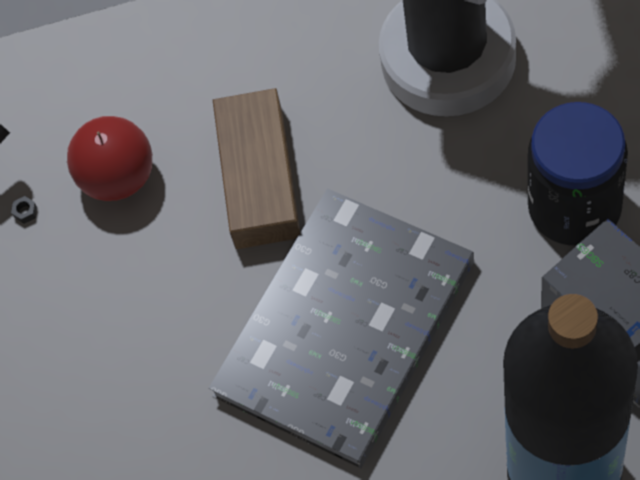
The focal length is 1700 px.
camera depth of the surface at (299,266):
141 centimetres.
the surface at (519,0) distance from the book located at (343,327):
36 centimetres.
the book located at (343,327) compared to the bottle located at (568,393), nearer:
The bottle.
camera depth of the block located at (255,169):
144 centimetres.
